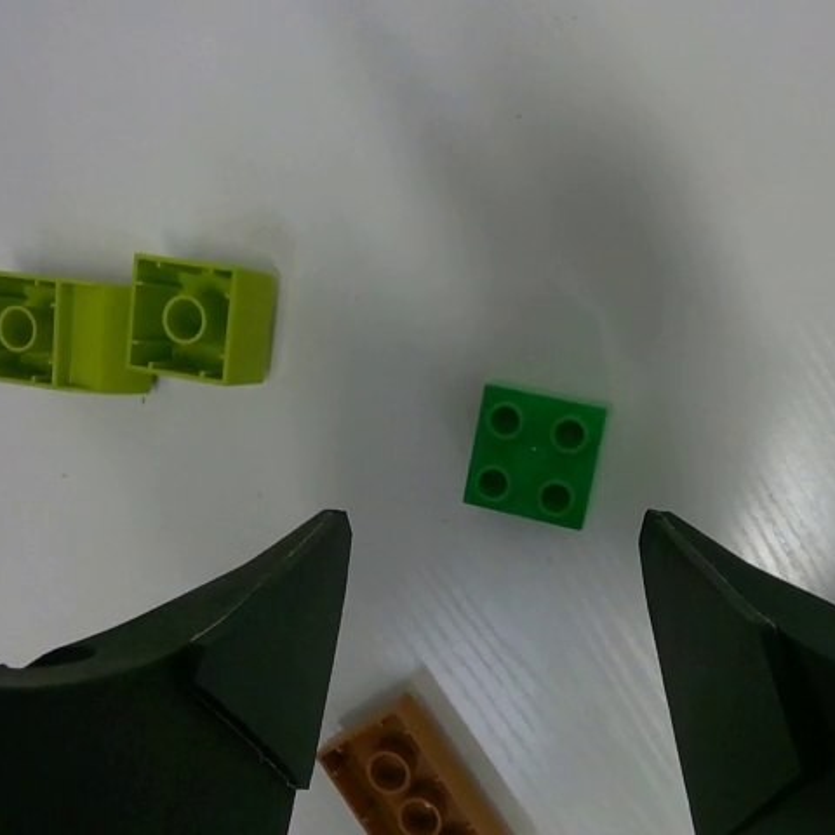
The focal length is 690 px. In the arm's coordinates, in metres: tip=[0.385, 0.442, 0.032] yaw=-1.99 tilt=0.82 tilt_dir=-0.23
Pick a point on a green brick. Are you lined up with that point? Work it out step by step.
Green brick: pixel (534, 456)
Going straight down, the gripper lands at: (512, 507)
Offset right in the image ≈ 0.005 m
Offset up in the image ≈ 0.013 m
Image right, in the arm's axes = (cos(yaw), sin(yaw)) = (cos(-1.99), sin(-1.99)) = (-0.407, -0.913)
Image up, in the arm's axes = (-sin(yaw), cos(yaw)) = (0.913, -0.407)
Move = offset right × image right + offset up × image up = 0.005 × (-0.407, -0.913) + 0.013 × (0.913, -0.407) = (0.010, -0.010) m
Goal = tip + move = (0.385, 0.442) + (0.010, -0.010) = (0.395, 0.432) m
Distance to move = √(0.010² + (-0.010)²) = 0.014 m
Lined up (within 0.02 m)? 0.014 < 0.02, so yes
